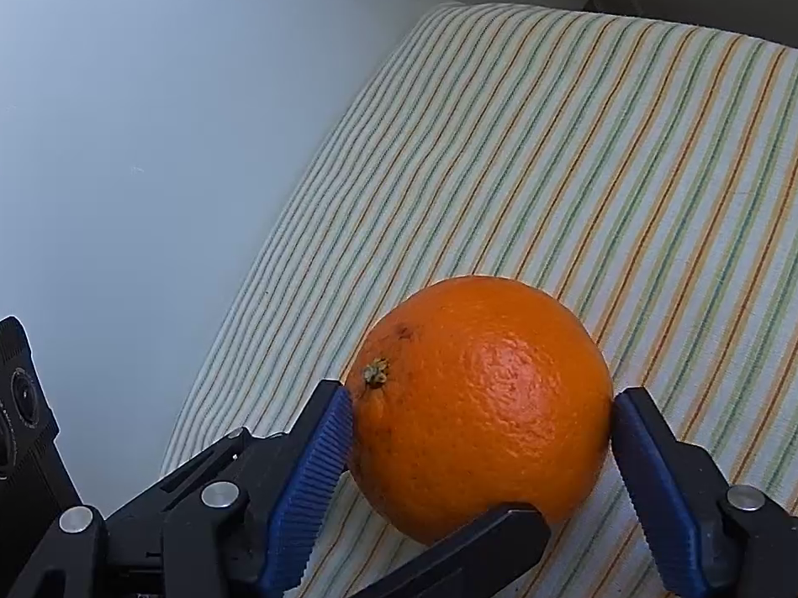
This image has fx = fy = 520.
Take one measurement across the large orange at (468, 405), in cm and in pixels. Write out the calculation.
Physical size ≈ 5.8 cm
Edges: (355, 423), (610, 384)
Size in pixels = √((610 - 355)² + (423 - 384)²) = 258 px
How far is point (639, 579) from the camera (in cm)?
10.8
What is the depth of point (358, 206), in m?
0.218
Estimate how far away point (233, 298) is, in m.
0.254
